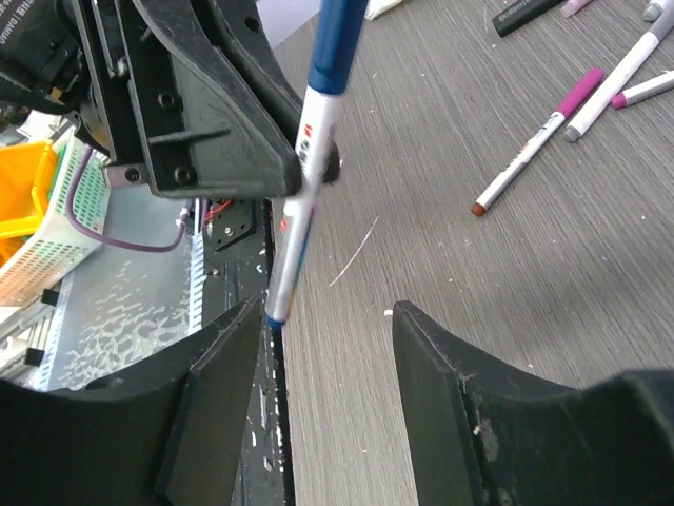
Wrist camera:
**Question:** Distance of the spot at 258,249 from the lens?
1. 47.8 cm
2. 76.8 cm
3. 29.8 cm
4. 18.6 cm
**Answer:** 1

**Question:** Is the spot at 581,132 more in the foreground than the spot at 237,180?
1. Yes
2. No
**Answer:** 2

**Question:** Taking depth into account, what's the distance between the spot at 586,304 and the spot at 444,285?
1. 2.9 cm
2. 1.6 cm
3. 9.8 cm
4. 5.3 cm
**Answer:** 3

